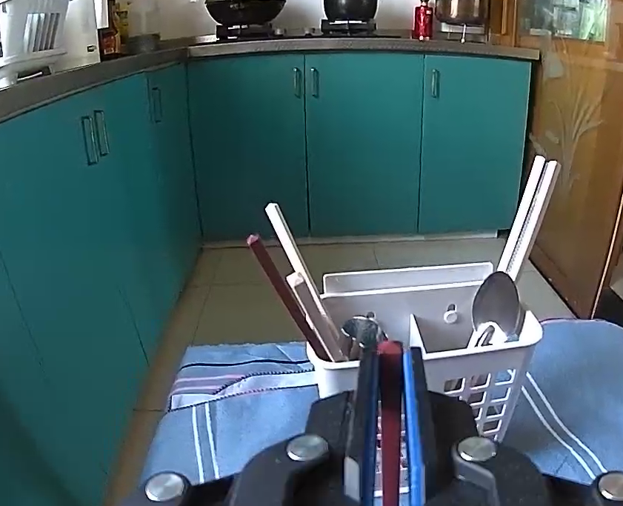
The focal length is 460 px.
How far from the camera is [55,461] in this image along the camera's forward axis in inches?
24.81

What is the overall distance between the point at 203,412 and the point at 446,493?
1.270 feet

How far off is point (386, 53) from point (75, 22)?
1032 millimetres

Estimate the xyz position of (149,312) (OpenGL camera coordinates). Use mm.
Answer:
(-443, -158, -1175)

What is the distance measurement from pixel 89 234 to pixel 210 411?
0.596 metres

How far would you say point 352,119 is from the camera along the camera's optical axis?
1.578 metres

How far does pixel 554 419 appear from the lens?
1.211 ft

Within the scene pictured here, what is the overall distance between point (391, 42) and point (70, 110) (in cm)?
109.8

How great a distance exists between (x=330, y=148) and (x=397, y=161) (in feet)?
0.842

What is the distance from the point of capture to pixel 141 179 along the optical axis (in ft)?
3.738

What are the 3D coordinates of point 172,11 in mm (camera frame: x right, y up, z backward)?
(-675, 1084, -1815)

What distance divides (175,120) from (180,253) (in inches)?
17.11

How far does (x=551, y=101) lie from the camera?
55.50 inches

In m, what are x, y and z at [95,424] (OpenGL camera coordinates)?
(-0.448, -0.340, -0.805)

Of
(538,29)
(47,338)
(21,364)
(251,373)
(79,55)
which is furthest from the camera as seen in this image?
(538,29)

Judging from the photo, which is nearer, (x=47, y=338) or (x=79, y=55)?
(x=47, y=338)

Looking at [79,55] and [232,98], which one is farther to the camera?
[232,98]

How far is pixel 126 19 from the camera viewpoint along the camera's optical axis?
152.0cm

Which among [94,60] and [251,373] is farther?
[94,60]

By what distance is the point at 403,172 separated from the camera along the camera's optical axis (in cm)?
167.2

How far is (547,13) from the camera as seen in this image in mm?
1369

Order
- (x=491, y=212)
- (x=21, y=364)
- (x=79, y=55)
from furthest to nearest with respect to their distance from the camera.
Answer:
1. (x=491, y=212)
2. (x=79, y=55)
3. (x=21, y=364)

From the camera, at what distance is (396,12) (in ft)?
6.029
